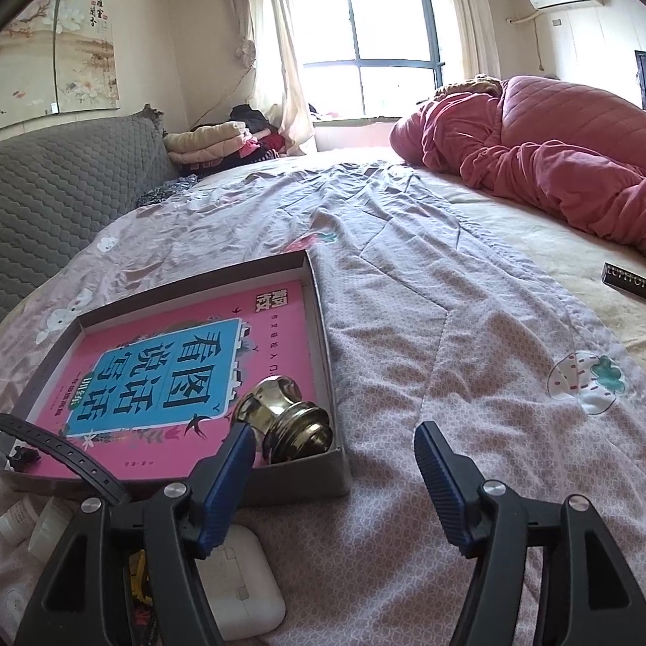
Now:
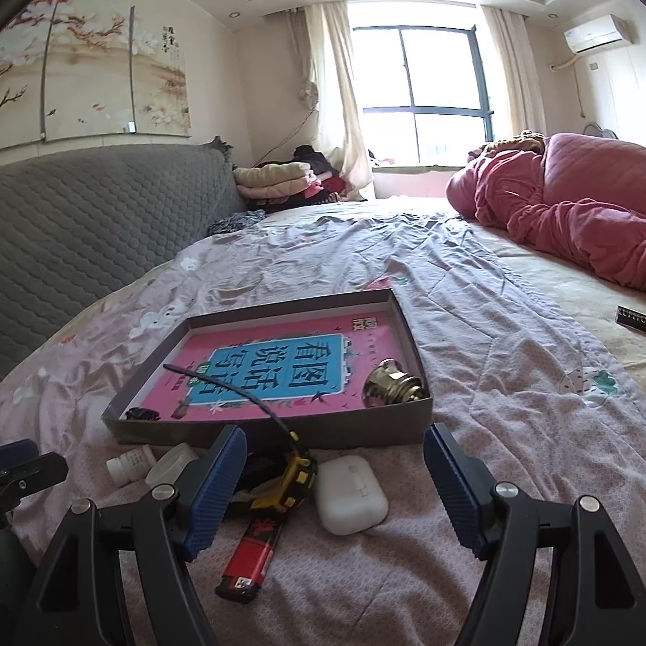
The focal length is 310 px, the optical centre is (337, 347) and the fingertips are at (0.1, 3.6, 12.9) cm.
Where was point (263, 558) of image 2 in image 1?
out of view
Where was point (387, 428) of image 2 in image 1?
[277, 490]
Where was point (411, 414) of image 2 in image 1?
[310, 468]
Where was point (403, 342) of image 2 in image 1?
[315, 327]
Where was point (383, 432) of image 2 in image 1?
[273, 492]
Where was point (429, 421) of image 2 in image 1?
[342, 478]
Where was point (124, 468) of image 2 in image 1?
[11, 526]
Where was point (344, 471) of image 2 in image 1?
[218, 555]
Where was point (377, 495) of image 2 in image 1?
[265, 595]
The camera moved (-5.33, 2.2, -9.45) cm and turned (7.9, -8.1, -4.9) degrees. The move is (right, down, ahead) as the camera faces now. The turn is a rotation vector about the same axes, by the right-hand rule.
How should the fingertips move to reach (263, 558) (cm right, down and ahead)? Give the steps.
Same point in image 1: out of view, so can't triangulate
Estimated depth ≈ 14.8 cm
Right of the camera ≈ -4.3 cm
Down from the camera ≈ 12.4 cm
From the fingertips = (right, down, depth) - fingertips = (-4.3, 12.4, 14.8) - (0.1, 3.6, 12.9) = (-4.4, 8.8, 1.9) cm
Between the fingers? no
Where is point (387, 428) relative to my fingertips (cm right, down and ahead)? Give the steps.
Same point in image 1: (277, 490)
Lens distortion: large, but it mostly cancels out here
Without the rotation = (277, 490) rotated by (-7.9, 8.1, 4.9) degrees = (304, 538)
Parallax in y = 538 - 428 = 110 px
Pixels from centre = 538 - 347 = 191 px
Depth = (focal length * move down - pixels from centre * move ahead) / parallax = (310 * 2.2 - 191 * (-9.45)) / 110 = (682 - (-1804.95)) / 110 = 2486.95 / 110 = 22.6 cm
Right of the camera ≈ 3.8 cm
Down from the camera ≈ 6.1 cm
From the fingertips = (right, down, depth) - fingertips = (3.8, 6.1, 22.6) - (0.1, 3.6, 12.9) = (3.7, 2.5, 9.7) cm
Between the fingers? no
